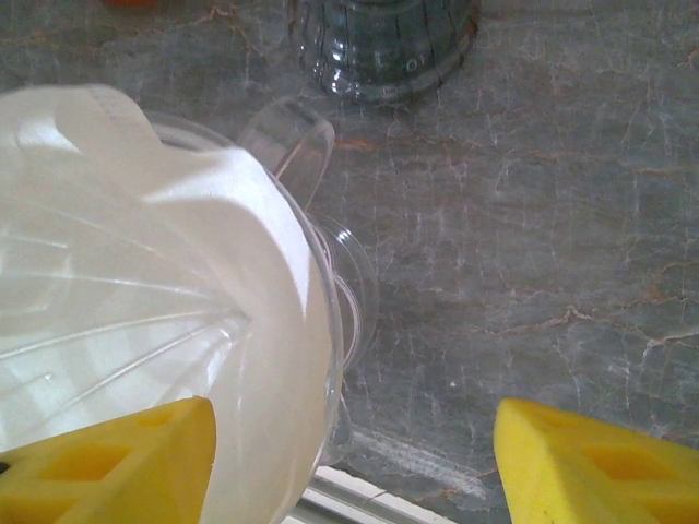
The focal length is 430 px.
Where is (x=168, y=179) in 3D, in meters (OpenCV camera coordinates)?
(-0.041, -0.017, 0.093)

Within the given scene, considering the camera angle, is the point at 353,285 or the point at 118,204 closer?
the point at 118,204

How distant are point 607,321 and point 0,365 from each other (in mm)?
274

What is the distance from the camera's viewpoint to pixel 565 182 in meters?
0.25

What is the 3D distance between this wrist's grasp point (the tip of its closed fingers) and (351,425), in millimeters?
178

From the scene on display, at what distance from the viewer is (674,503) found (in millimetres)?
57

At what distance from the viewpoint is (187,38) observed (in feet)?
0.91

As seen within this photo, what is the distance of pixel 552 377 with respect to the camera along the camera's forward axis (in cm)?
24.7

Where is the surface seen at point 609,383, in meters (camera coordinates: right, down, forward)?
(0.147, 0.072, 0.243)

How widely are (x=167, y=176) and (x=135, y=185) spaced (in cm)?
1.0

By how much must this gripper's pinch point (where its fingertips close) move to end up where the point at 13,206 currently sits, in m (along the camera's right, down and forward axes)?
(-0.082, -0.048, 0.008)

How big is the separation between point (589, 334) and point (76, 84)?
362 mm

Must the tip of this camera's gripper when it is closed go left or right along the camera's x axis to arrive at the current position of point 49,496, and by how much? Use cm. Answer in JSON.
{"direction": "left", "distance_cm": 4.1}

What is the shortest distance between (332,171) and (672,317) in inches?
8.43

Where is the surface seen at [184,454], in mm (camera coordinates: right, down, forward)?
(-31, 36, 78)

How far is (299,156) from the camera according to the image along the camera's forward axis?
266 mm

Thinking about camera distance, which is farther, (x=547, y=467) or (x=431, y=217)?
(x=431, y=217)

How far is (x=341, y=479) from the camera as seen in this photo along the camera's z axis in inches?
10.16

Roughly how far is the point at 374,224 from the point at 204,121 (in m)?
0.13

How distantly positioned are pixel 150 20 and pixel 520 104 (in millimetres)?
244

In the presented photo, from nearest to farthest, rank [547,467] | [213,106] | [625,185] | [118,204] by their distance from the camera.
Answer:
[547,467] → [118,204] → [625,185] → [213,106]

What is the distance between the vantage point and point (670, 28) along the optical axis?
0.803 feet

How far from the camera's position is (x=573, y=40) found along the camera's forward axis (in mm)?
250

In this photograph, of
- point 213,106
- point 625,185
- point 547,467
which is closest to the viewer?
point 547,467

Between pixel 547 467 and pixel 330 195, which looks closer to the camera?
pixel 547 467

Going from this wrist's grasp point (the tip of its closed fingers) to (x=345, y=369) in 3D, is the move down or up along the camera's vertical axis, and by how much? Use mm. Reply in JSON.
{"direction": "down", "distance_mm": 32}

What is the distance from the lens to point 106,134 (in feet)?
0.29
